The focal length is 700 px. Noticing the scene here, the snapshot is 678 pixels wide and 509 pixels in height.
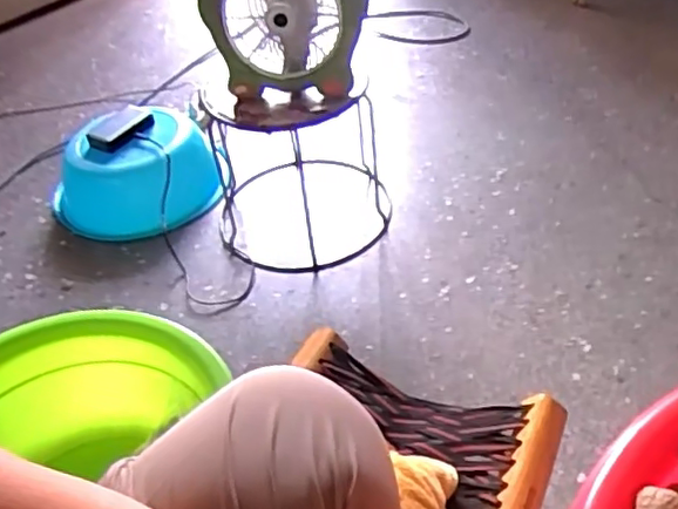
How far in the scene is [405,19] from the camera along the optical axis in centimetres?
187.9

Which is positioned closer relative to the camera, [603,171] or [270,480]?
[270,480]

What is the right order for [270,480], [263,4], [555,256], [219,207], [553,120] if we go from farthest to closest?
[553,120] → [219,207] → [555,256] → [263,4] → [270,480]

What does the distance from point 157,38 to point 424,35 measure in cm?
75.2

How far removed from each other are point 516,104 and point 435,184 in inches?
12.48

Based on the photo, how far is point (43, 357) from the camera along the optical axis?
3.194ft

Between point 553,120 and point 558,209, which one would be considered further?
point 553,120

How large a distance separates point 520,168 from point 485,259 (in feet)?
0.877

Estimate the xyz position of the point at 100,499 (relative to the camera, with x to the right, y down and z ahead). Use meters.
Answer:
(-0.131, 0.134, 0.385)

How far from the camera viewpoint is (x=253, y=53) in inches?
44.91

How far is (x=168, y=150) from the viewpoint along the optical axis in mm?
1373

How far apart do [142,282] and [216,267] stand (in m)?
0.140

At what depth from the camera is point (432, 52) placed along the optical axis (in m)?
1.757

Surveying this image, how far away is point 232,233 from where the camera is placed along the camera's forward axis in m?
1.329

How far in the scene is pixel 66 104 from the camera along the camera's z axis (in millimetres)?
1807

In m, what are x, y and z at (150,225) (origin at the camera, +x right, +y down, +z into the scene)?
(-0.361, -0.055, 1.349)

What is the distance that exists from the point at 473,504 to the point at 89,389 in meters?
0.618

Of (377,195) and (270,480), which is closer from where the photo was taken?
(270,480)

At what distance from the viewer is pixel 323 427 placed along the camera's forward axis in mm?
447

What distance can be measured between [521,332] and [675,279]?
28.2cm

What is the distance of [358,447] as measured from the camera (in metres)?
0.451

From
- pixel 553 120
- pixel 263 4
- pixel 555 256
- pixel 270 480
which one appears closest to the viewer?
pixel 270 480

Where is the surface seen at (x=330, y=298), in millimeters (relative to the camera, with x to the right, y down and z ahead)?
(-15, 74, 1183)
